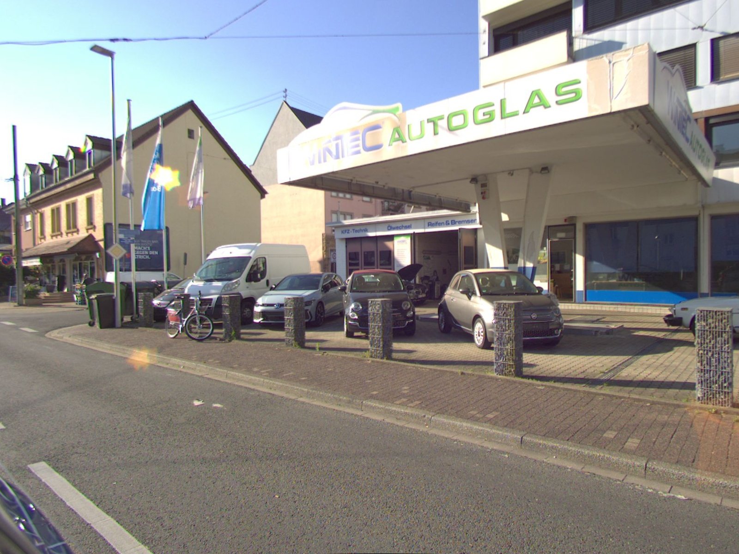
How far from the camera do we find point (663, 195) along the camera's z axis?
13.9m

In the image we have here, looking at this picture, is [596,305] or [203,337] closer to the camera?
[203,337]

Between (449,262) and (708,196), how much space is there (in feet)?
43.7

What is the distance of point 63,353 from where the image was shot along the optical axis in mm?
10509

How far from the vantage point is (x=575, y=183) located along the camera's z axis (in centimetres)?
1377

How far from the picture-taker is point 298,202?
43.5 meters

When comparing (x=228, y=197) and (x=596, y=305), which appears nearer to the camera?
(x=596, y=305)

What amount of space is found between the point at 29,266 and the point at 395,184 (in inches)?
1250

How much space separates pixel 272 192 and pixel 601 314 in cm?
3720

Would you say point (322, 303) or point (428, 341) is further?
point (322, 303)

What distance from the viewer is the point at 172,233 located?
31.1 m

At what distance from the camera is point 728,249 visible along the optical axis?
44.2 ft

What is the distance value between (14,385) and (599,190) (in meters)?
15.9

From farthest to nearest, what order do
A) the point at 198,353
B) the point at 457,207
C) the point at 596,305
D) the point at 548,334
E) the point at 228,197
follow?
the point at 228,197
the point at 457,207
the point at 596,305
the point at 198,353
the point at 548,334

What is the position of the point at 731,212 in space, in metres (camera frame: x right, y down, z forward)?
(10.76, -1.85, 13.30)

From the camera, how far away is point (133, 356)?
9.86 m

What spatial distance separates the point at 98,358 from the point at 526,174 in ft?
36.6

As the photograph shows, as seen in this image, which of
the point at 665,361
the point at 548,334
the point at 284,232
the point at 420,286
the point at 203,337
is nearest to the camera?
the point at 665,361

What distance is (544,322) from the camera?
820 centimetres

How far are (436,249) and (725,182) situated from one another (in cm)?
1327

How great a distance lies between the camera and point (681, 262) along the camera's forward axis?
46.8 ft

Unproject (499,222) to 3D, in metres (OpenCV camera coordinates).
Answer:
(3.45, -1.40, 12.11)

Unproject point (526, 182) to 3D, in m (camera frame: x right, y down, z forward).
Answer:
(4.63, -2.70, 13.41)
